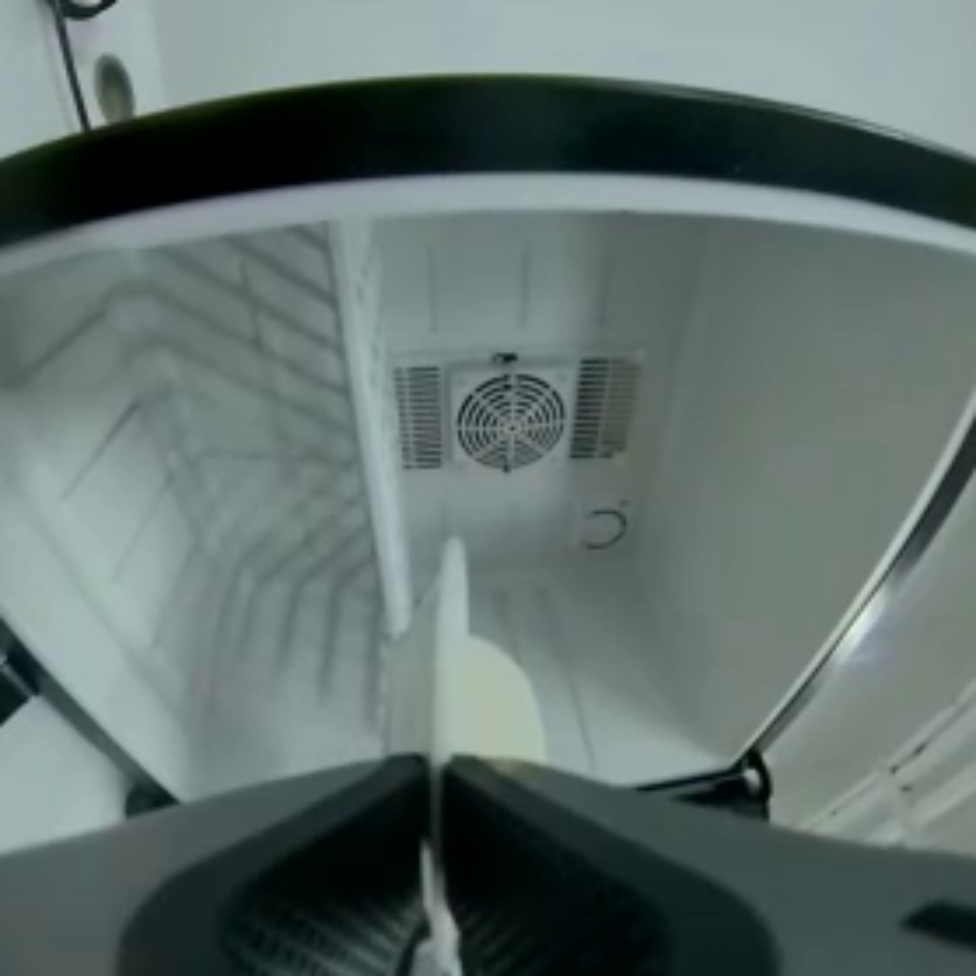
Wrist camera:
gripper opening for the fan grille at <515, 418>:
0.078m
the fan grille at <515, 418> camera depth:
0.376m
